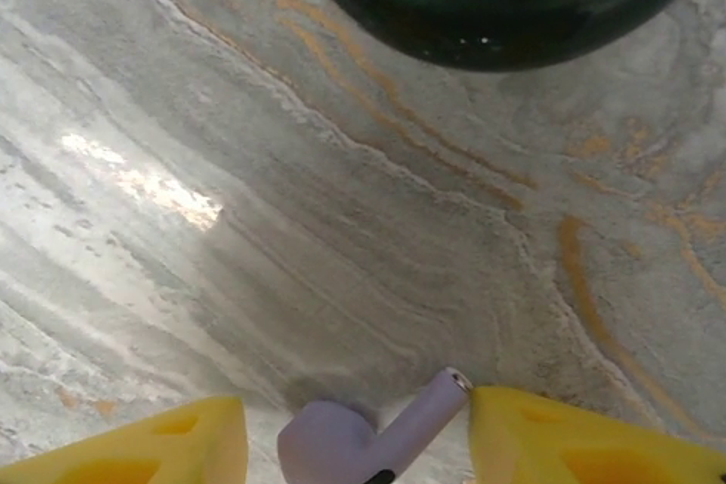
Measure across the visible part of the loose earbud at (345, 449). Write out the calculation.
Actual size ≈ 2.7 cm
Edges: (282, 466), (445, 425)
Size in pixels = √((445 − 282)² + (466 − 425)²) = 168 px
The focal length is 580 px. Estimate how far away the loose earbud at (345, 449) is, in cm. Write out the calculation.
Depth = focal length × actual size ÷ size in pixels = 580 × 2.7 ÷ 168 = 9.3 cm
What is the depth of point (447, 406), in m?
0.091
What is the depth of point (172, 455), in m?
0.071
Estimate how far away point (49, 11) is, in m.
0.082
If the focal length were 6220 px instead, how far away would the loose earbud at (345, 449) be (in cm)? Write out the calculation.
Depth = focal length × actual size ÷ size in pixels = 6220 × 2.7 ÷ 168 = 100.0 cm
